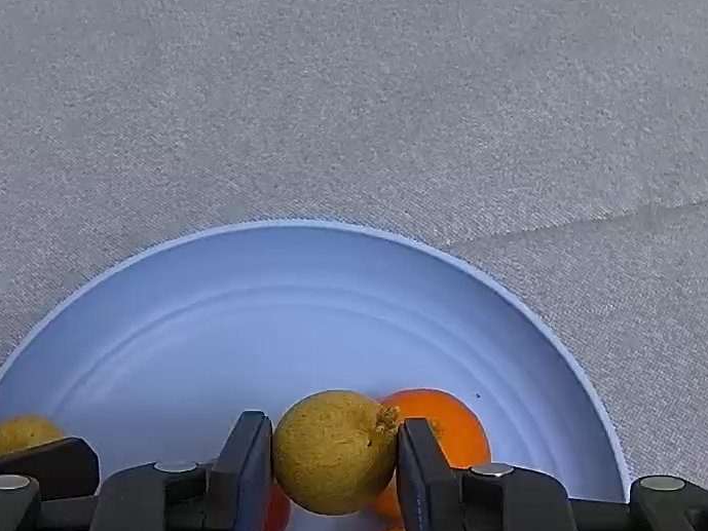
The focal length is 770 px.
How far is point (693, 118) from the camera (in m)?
0.280
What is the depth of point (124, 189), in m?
0.287
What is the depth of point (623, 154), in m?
0.275
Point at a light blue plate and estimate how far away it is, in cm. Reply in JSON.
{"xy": [215, 324], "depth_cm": 24.6}
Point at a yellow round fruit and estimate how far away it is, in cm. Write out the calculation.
Pixel: (334, 439)
Opposite edges: (327, 513), (339, 390)
Span in pixels = √((339 − 327)² + (513 − 390)²) = 124 px
Physical span ≈ 2.3 cm
Distance from the camera = focal length × physical span / span in pixels = 770 × 2.3 / 124 = 14.3 cm
